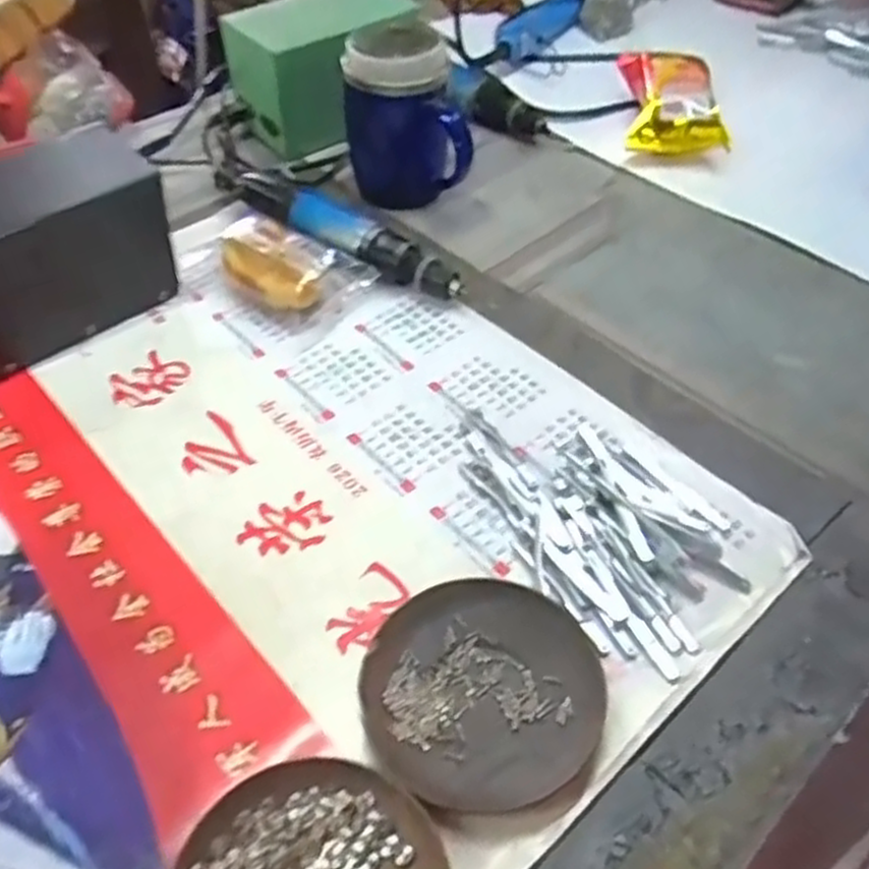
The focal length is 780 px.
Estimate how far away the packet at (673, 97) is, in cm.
73.9
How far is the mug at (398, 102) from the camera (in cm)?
63.4
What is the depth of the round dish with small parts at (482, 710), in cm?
38.5
